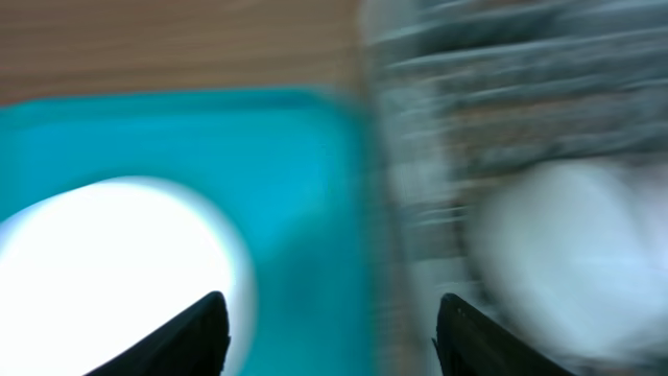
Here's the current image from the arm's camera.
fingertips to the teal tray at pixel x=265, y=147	8.0 inches
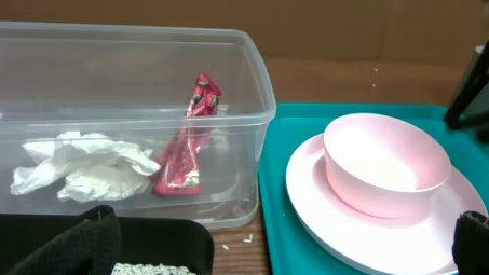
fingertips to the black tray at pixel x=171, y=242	7.2 inches
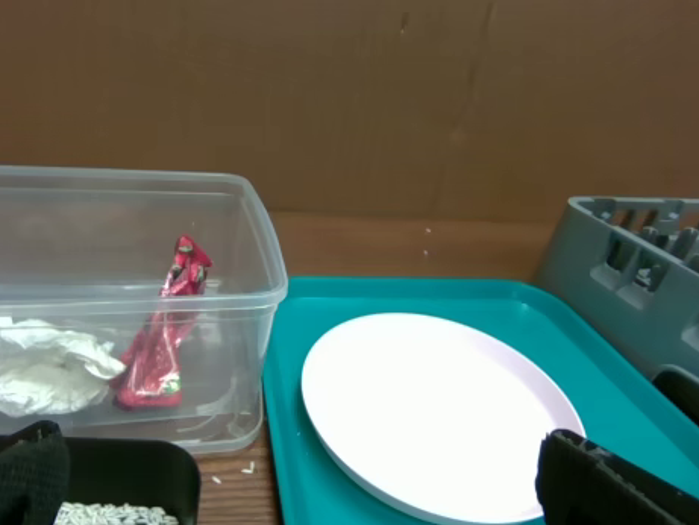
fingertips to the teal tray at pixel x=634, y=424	14.6 inches
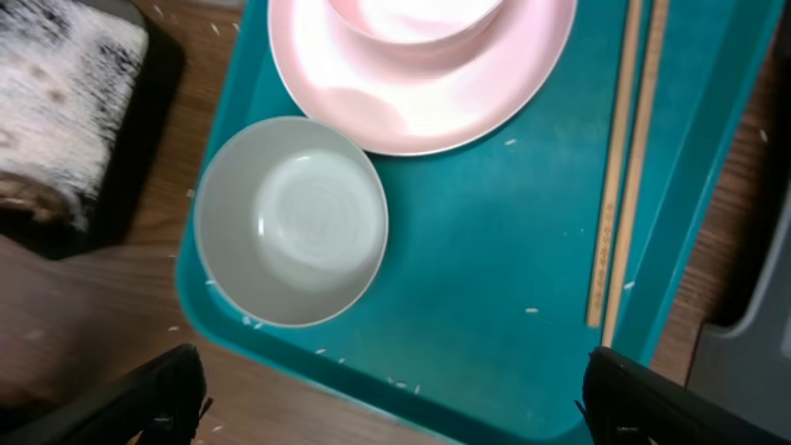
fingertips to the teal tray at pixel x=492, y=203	6.8 inches
